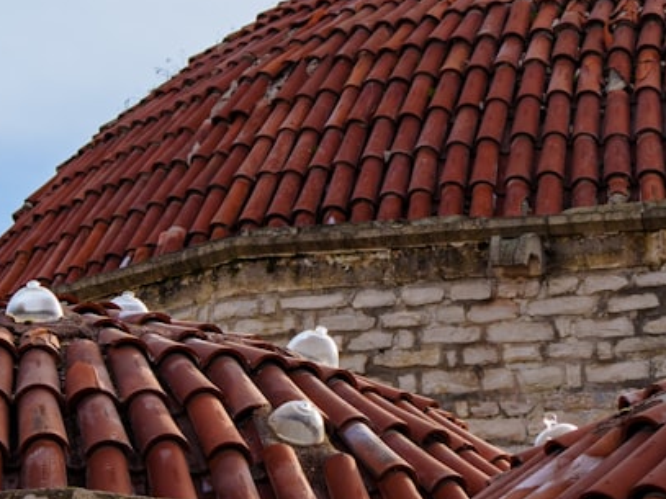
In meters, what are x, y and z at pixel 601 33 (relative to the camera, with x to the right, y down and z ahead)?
(1.34, -1.08, 22.02)

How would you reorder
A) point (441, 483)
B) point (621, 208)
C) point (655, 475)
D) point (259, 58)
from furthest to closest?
1. point (259, 58)
2. point (621, 208)
3. point (441, 483)
4. point (655, 475)

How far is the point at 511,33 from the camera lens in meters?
22.4

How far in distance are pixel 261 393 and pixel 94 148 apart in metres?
10.7

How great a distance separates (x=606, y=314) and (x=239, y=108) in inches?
145

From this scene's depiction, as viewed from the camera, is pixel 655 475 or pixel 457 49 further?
pixel 457 49

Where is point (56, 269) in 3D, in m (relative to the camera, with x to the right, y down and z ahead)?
(-1.45, 0.10, 23.16)

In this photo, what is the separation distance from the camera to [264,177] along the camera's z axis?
2189 cm

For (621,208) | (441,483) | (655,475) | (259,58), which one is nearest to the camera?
(655,475)

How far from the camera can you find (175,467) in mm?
14261

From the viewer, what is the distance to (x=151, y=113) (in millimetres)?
25196

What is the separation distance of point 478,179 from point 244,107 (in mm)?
2881

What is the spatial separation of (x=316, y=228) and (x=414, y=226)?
0.62 metres

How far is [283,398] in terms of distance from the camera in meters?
15.5

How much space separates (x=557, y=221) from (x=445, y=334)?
787 mm

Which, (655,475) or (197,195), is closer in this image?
(655,475)

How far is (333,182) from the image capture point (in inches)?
840

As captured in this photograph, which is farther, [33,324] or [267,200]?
[267,200]

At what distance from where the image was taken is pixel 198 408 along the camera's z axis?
590 inches

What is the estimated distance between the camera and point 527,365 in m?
20.2

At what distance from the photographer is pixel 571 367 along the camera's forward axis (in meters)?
20.1

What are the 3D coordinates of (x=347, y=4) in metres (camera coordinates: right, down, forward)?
(0.08, -1.39, 24.98)

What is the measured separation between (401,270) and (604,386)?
4.12 ft
